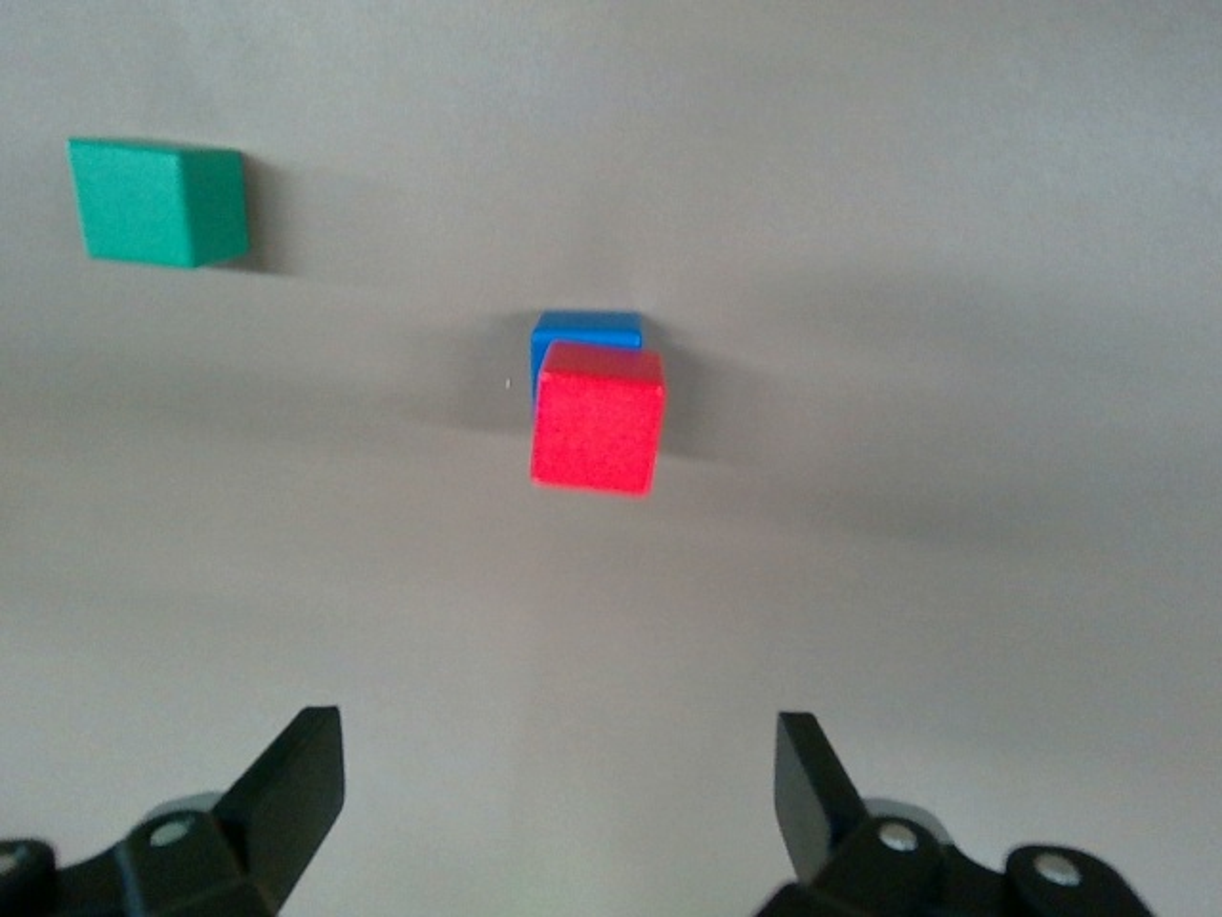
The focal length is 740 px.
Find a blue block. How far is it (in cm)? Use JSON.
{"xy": [613, 329], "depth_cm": 33.9}
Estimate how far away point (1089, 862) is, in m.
0.10
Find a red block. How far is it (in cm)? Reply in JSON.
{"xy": [600, 405], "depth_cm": 28.8}
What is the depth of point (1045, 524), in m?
0.40
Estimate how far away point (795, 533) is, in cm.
41.4
